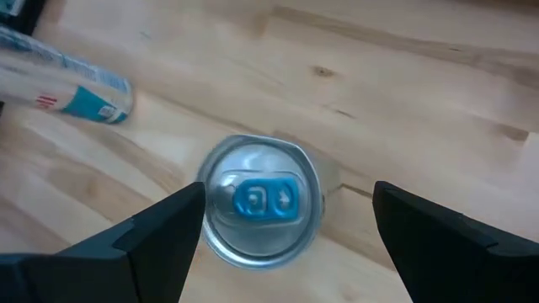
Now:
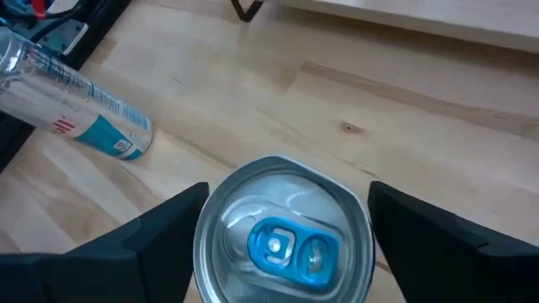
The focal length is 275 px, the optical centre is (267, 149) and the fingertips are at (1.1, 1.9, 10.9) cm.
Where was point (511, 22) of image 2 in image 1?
out of view
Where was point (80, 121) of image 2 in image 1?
[61, 94]
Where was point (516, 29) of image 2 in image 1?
out of view
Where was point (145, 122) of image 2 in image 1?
[124, 85]
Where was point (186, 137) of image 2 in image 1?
[168, 96]
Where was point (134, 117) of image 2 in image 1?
[112, 82]
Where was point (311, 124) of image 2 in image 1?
[287, 71]
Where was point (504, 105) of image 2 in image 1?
[459, 38]
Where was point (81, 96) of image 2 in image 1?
[55, 69]
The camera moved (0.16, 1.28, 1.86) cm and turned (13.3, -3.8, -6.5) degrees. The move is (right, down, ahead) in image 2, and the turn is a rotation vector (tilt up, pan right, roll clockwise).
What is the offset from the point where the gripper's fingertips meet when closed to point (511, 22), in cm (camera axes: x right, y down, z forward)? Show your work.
In image 1: out of view, so can't triangulate
Depth: about 17.1 cm
Right of the camera: about 15.4 cm
Down from the camera: about -8.0 cm
Offset = (right, down, depth) - fingertips = (15.4, -8.0, 17.1) - (1.1, 1.9, 10.9) = (14.3, -9.9, 6.2) cm
Between the fingers? no
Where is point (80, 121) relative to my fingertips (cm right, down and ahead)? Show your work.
In image 1: (61, 94)
Lens distortion: small
Without the rotation = (61, 94) rotated by (-13.3, 3.8, 6.5) degrees = (97, 139)
Parallax in y = 139 - 121 = 18 px
Pixels from centre = 139 - 149 = -10 px
Depth = (focal length * move down - pixels from centre * move ahead) / parallax = (275 * 1.28 - (-10) * 1.86) / 18 = (352 - (-18.6)) / 18 = 370.6 / 18 = 20.6 cm
Right of the camera: about -14.2 cm
Down from the camera: about -2.1 cm
Offset = (right, down, depth) - fingertips = (-14.2, -2.1, 20.6) - (1.1, 1.9, 10.9) = (-15.3, -4.0, 9.7) cm
Between the fingers? no
